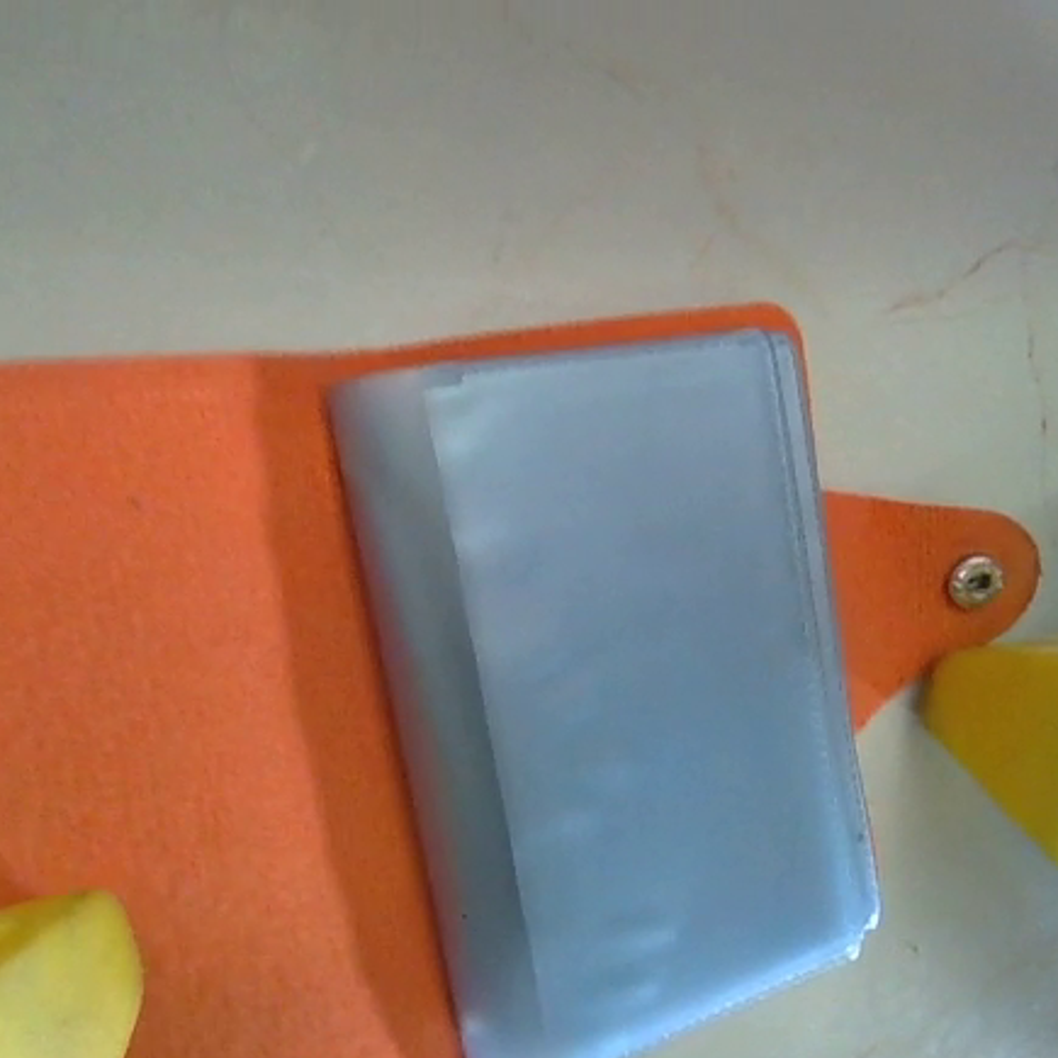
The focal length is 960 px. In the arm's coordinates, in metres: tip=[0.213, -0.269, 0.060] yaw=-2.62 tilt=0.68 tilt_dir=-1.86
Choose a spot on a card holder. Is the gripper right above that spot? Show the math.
Card holder: at (589, 536)
Spot straight below the gripper: (484, 858)
Error right in the picture ~ 0.013 m
Error up in the picture ~ 0.041 m
Picture right, in the arm's axes = (cos(yaw), sin(yaw)) = (cos(-2.62), sin(-2.62)) = (-0.867, -0.498)
Picture up, in the arm's axes = (-sin(yaw), cos(yaw)) = (0.498, -0.867)
Move = error right * picture right + error up * picture up = 0.013 * (-0.867, -0.498) + 0.041 * (0.498, -0.867) = (0.009, -0.042) m
New position = tip + move = (0.213, -0.269) + (0.009, -0.042) = (0.222, -0.311) m
Length of the move = sqrt(0.009**2 + (-0.042)**2) = 0.043 m
Lined up (within 0.02 m)? 0.043 >= 0.02, so no
